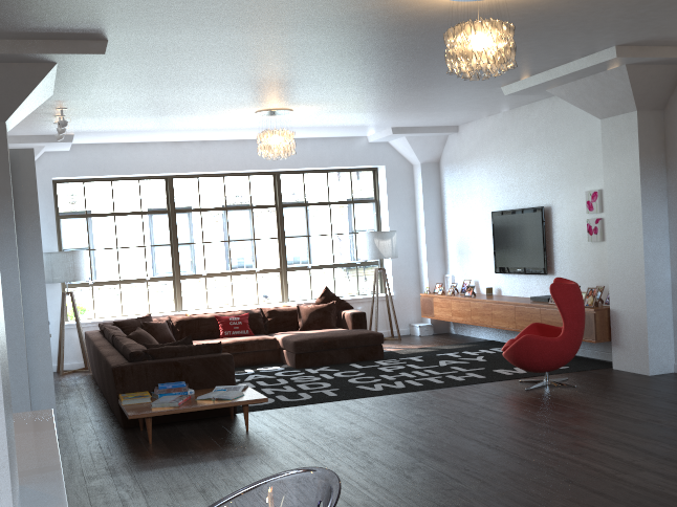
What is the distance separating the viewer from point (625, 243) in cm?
909

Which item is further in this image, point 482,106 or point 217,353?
point 482,106

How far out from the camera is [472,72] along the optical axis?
5690mm

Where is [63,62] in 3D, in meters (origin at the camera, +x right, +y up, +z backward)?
(-1.97, 1.37, -6.79)

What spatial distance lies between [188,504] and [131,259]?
313 inches

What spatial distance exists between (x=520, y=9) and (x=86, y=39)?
298 centimetres

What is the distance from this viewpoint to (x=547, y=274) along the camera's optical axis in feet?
36.4

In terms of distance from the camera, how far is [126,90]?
8645 mm

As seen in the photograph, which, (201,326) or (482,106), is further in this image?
(201,326)

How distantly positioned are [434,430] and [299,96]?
408 centimetres

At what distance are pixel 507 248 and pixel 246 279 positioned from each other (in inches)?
155

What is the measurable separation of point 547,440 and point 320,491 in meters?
4.79

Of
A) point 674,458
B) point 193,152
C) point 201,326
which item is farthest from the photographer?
point 193,152

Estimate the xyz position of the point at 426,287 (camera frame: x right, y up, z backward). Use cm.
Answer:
(131, -51, -1384)

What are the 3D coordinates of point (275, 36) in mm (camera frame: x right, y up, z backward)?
(-452, 1556, -6753)

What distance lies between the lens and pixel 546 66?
28.6 ft

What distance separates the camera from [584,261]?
10.3m

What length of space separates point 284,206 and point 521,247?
3.85m

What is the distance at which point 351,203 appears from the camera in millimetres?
14065

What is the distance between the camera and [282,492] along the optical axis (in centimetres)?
209

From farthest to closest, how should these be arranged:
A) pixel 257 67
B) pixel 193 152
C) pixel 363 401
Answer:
pixel 193 152 > pixel 363 401 > pixel 257 67

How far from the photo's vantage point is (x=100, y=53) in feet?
21.6
